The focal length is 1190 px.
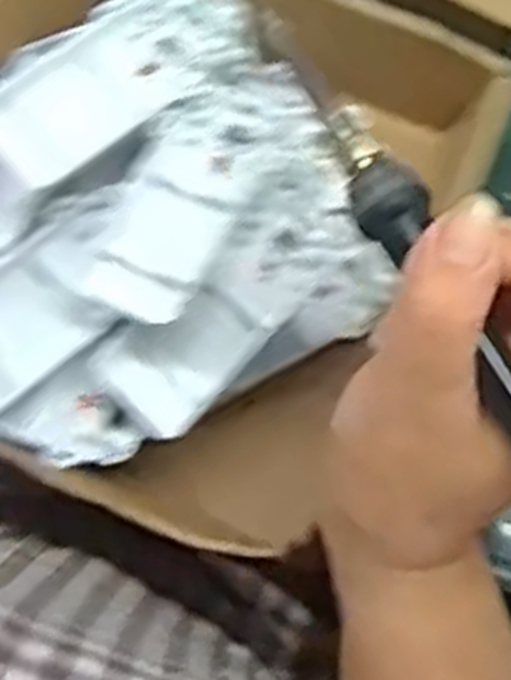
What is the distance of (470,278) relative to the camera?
0.301m

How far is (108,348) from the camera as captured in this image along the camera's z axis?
450 mm

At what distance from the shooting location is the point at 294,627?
575 millimetres

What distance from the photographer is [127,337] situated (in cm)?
44.9

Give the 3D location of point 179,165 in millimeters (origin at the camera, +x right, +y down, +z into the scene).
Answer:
(-29, -66, 448)

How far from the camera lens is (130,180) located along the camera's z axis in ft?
1.463

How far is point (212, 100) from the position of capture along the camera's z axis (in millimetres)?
454

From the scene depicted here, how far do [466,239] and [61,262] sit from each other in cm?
19.4

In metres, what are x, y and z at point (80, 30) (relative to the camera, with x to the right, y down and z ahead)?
(-0.069, -0.121, 0.461)

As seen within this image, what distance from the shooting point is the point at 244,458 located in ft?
1.576

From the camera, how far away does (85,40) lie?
45.9 centimetres

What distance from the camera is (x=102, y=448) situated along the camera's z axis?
0.449 m

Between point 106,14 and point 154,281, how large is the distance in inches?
4.44

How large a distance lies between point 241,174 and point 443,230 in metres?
0.158

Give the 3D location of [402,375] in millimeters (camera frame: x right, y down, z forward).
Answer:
(39, 9, 315)
